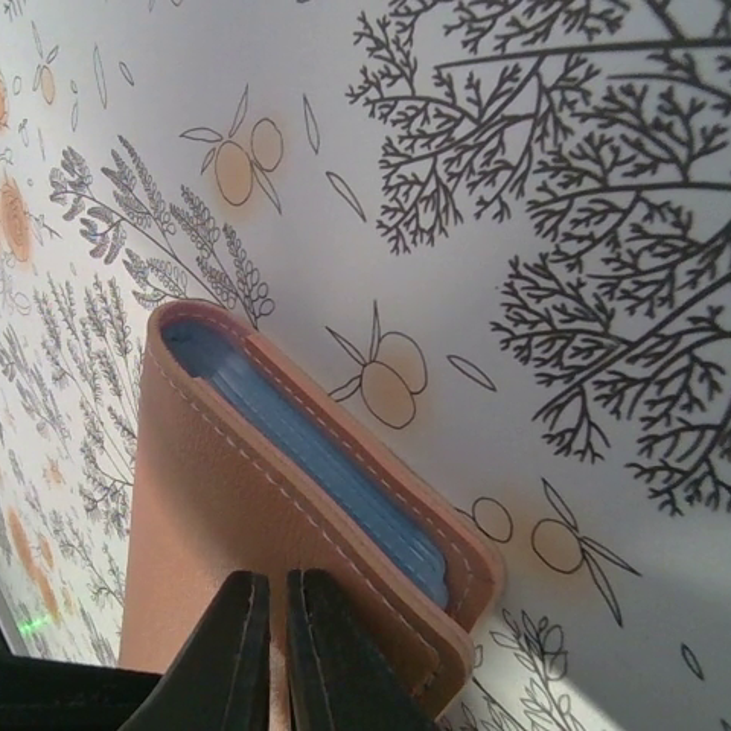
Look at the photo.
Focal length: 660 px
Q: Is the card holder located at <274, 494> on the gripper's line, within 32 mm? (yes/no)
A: Yes
